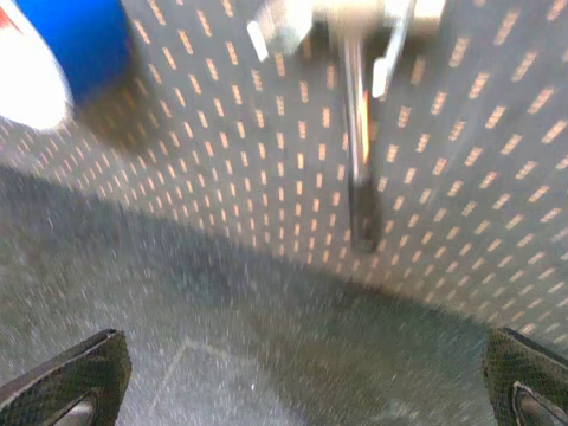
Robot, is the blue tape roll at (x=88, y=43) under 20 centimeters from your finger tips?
Yes.
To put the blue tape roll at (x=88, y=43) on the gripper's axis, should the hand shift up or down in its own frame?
Up.
